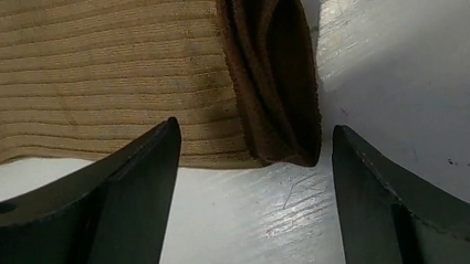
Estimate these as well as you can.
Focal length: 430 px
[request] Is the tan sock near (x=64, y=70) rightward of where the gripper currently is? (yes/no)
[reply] no
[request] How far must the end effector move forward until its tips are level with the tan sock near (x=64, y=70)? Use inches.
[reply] about 1.6 inches
